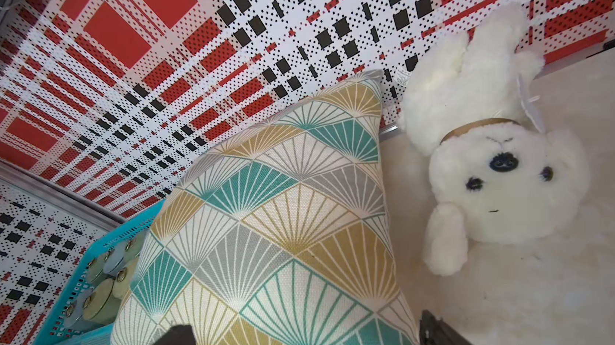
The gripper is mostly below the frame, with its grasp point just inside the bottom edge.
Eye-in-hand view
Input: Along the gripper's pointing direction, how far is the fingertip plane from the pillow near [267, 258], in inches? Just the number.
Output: 4.6
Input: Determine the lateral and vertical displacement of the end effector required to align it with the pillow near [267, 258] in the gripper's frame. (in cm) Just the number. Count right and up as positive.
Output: (-3.5, -5.4)
